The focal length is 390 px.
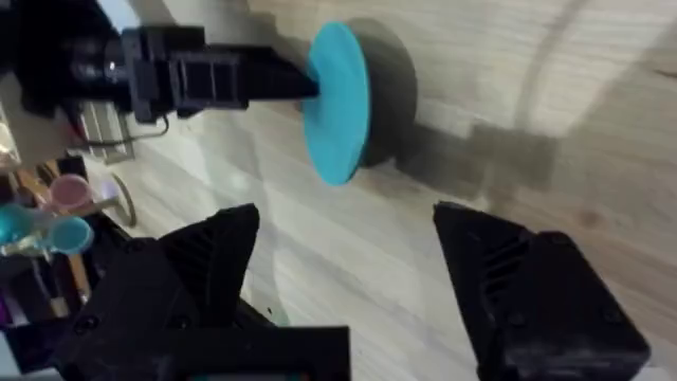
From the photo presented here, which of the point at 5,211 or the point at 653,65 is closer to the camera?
the point at 653,65

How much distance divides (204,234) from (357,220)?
0.194 meters

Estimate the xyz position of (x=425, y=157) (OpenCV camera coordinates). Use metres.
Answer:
(0.060, -0.020, 0.281)

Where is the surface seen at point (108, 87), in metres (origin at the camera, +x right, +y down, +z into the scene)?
(-0.182, -0.076, 0.299)

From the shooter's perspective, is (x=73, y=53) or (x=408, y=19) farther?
(x=73, y=53)

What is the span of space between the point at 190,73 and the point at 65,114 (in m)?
0.455

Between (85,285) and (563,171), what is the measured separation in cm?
154.1

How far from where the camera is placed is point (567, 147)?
22.2 centimetres

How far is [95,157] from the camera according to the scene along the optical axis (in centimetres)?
58.4

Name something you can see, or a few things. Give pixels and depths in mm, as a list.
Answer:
- plate (337, 101): 283 mm

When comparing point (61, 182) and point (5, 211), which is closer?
point (5, 211)

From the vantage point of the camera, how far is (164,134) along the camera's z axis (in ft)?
1.689

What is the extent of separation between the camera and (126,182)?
0.654 m

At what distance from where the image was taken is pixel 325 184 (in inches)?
13.98

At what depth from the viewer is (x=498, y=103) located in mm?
238

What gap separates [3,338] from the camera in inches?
56.44

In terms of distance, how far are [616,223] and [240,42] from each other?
33.0 centimetres

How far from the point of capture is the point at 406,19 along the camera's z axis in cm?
25.8
